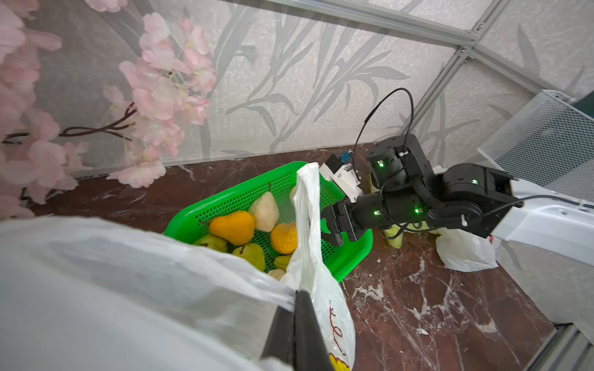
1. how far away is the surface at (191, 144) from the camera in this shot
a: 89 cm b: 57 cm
b
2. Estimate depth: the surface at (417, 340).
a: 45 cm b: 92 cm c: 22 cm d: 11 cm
a
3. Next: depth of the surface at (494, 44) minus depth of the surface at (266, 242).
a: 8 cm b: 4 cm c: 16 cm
c
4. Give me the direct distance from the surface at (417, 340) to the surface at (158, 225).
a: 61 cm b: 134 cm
a
